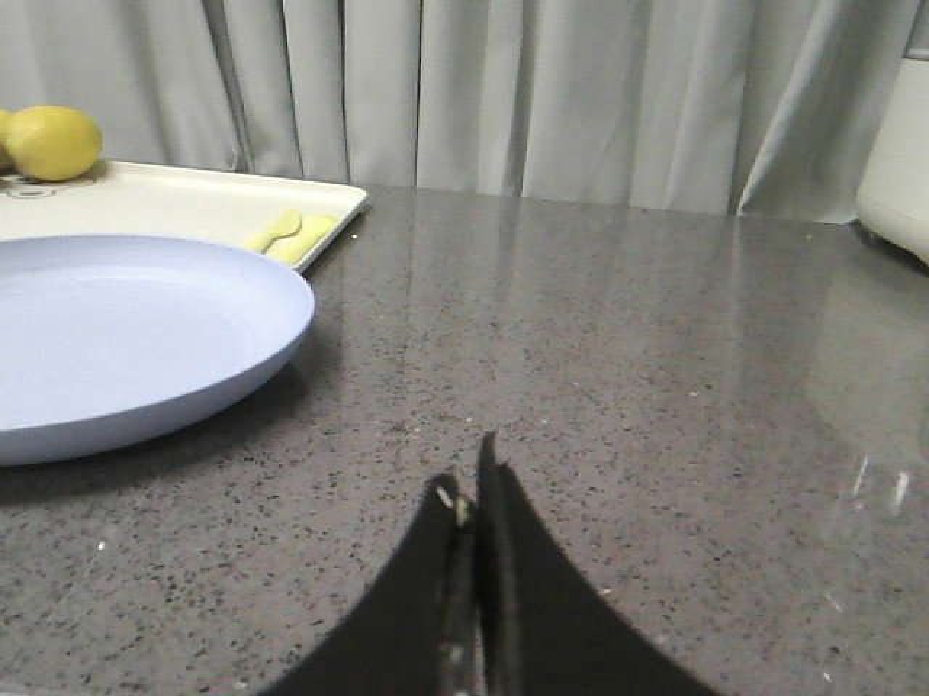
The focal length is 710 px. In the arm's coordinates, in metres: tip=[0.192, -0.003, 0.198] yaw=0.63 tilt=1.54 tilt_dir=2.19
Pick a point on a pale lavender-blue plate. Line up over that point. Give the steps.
Pale lavender-blue plate: pixel (124, 341)
Where the gripper would land: below the picture
Gap right in the picture ≈ -0.174 m
Gap up in the picture ≈ 0.245 m
Picture right, in the arm's axes = (cos(yaw), sin(yaw)) = (cos(0.63), sin(0.63)) = (0.808, 0.589)
Picture up, in the arm's axes = (-sin(yaw), cos(yaw)) = (-0.589, 0.808)
Move = gap right * picture right + gap up * picture up = -0.174 * (0.808, 0.589) + 0.245 * (-0.589, 0.808) = (-0.285, 0.095) m
Goal = tip + move = (0.192, -0.003) + (-0.285, 0.095) = (-0.093, 0.092) m
Distance to move = sqrt((-0.285)^2 + 0.095^2) = 0.300 m
Lined up to begin with (within 0.02 m)? 0.300 >= 0.02, so no
